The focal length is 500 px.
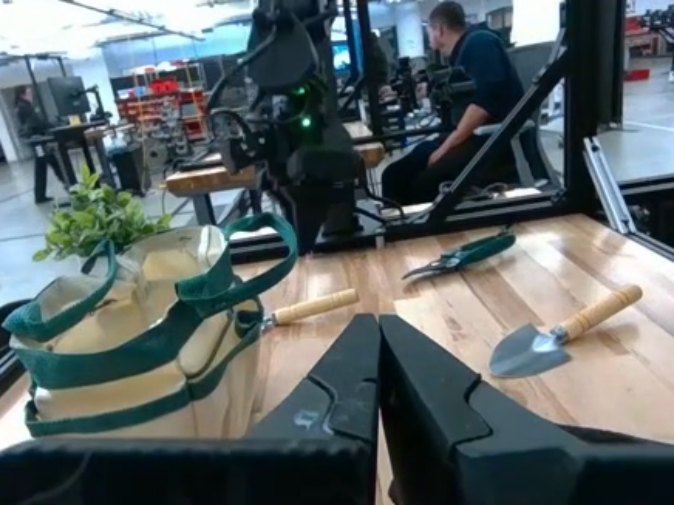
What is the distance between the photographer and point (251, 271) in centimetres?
75.9

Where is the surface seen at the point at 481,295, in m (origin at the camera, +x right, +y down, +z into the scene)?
(0.168, 0.050, 0.582)

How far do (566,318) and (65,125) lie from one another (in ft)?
15.176

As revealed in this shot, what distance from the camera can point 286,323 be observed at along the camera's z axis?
58.0 centimetres

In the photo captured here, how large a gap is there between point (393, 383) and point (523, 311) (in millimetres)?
487

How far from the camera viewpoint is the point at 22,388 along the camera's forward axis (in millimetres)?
521

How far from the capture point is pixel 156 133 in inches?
167.81

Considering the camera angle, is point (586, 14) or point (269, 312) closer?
point (269, 312)

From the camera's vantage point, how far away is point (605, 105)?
0.761 m

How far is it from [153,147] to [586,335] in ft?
13.913

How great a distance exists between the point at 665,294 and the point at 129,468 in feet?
1.988

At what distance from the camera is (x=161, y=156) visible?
4.195 meters

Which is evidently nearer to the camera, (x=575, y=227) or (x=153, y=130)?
(x=575, y=227)

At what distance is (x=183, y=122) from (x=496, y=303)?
4.195 meters

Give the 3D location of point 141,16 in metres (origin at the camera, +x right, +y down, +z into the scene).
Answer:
(-1.635, -1.974, 4.166)

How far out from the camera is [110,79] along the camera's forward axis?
4.286 metres

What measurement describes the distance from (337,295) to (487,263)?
8.54 inches

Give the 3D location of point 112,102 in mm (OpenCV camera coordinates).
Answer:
(-1988, -1323, 4399)

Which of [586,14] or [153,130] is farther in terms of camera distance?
[153,130]

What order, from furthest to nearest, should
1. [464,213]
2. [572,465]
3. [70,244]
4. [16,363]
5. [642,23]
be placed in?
[642,23] → [464,213] → [70,244] → [16,363] → [572,465]

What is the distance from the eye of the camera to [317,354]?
20.02 inches

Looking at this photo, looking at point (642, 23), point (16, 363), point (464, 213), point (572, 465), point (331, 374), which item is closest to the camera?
point (572, 465)

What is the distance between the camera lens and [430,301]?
583 mm
